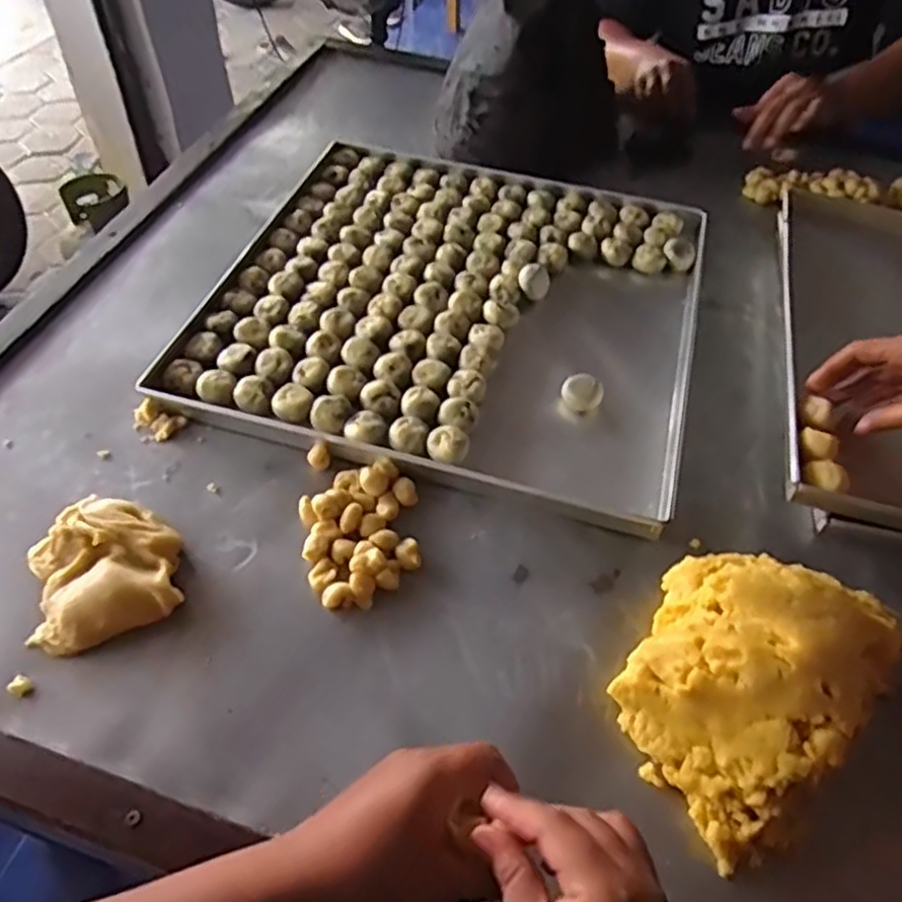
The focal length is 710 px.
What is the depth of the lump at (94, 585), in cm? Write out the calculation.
Edge pixels: (93, 494), (93, 647)
Actual size ~ 12.3 cm
Apparent size = 647 - 494 = 153 px
Distance = focal length * actual size / apparent size = 710 * 12.3 / 153 = 57.1 cm
